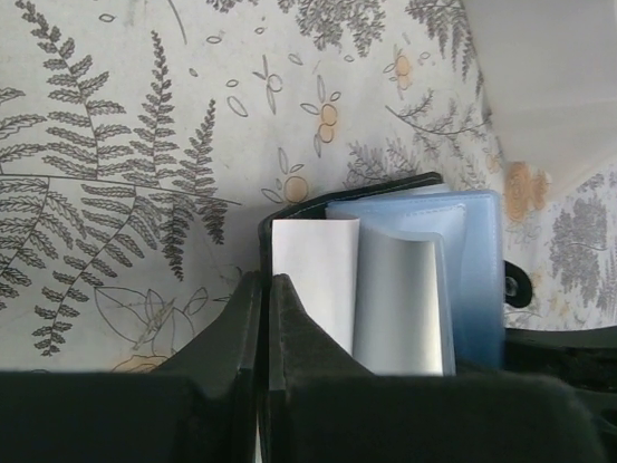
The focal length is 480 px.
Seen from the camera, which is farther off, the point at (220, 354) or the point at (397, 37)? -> The point at (397, 37), I'd say.
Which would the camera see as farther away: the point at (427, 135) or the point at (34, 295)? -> the point at (427, 135)
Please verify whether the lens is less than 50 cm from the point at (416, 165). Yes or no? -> yes
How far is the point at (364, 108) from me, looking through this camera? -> That's 21.8 cm.
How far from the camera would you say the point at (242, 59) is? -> Around 16.8 cm.
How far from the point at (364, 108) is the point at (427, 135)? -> About 5.4 cm.
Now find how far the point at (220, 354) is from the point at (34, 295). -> Close to 7.0 cm.
